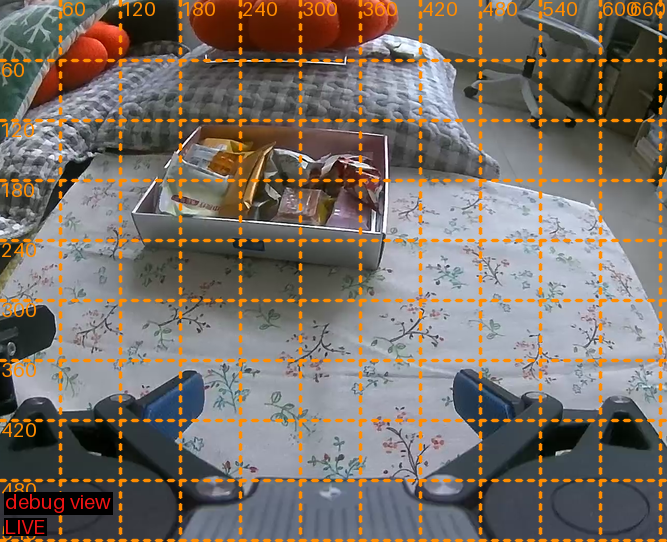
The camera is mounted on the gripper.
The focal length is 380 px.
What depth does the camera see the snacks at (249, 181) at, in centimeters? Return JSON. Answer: {"estimate_cm": 36.6}
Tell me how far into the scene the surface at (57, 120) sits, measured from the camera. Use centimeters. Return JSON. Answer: {"estimate_cm": 46.8}
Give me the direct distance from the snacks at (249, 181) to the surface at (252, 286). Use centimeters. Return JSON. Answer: {"estimate_cm": 10.4}
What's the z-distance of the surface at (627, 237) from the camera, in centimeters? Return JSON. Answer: {"estimate_cm": 104.4}
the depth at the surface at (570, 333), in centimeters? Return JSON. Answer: {"estimate_cm": 33.1}
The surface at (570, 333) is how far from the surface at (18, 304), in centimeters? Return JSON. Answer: {"estimate_cm": 57.8}
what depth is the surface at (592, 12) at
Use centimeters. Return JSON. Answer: {"estimate_cm": 141.5}
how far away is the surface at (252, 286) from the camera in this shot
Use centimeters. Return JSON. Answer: {"estimate_cm": 35.5}
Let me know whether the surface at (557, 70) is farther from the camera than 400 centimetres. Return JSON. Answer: {"estimate": false}
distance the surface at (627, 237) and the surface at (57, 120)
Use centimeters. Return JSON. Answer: {"estimate_cm": 157.5}
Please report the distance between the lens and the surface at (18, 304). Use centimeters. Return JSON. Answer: {"estimate_cm": 31.0}
